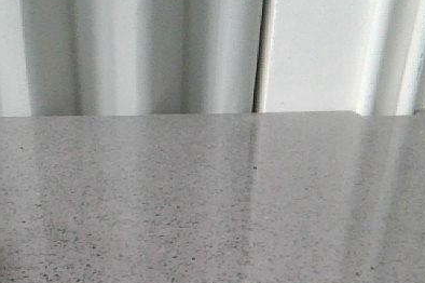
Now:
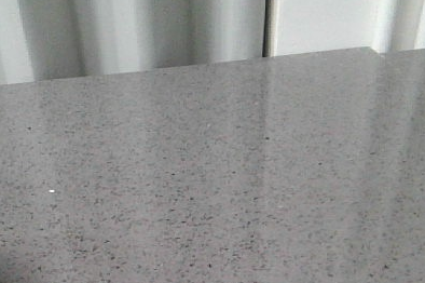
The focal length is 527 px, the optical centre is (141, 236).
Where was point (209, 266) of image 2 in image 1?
[193, 259]
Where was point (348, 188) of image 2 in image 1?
[334, 208]
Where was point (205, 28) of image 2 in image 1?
[199, 82]
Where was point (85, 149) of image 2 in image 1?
[75, 166]
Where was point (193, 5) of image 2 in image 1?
[189, 60]
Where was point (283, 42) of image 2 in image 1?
[271, 101]
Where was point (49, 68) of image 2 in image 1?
[46, 107]
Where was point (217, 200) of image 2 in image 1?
[203, 209]
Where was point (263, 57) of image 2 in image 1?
[253, 113]
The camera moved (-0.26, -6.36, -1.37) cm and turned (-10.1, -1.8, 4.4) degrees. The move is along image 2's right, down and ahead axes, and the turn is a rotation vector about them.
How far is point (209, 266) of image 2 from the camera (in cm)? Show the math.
Same point in image 1: (193, 259)
Lens distortion: small
Without the rotation = (193, 259) rotated by (10.1, 1.8, -4.4) degrees = (208, 161)
Disparity in y = 161 − 266 = -105 px
Pixels from centre = 161 − 236 = -75 px
Depth = (focal length × move down − pixels from centre × move ahead) / disparity = (527 × (-6.36) − (-75) × (-1.37)) / (-105) = (-3351.72 − 102.75) / (-105) = -3454.47 / (-105) = 32.9 cm
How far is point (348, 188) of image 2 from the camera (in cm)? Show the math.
Same point in image 1: (334, 208)
Lens distortion: small
Without the rotation = (334, 208) rotated by (10.1, 1.8, -4.4) degrees = (352, 96)
Disparity in y = 96 − 188 = -92 px
Pixels from centre = 96 − 236 = -140 px
Depth = (focal length × move down − pixels from centre × move ahead) / disparity = (527 × (-6.36) − (-140) × (-1.37)) / (-92) = (-3351.72 − 191.8) / (-92) = -3543.52 / (-92) = 38.5 cm
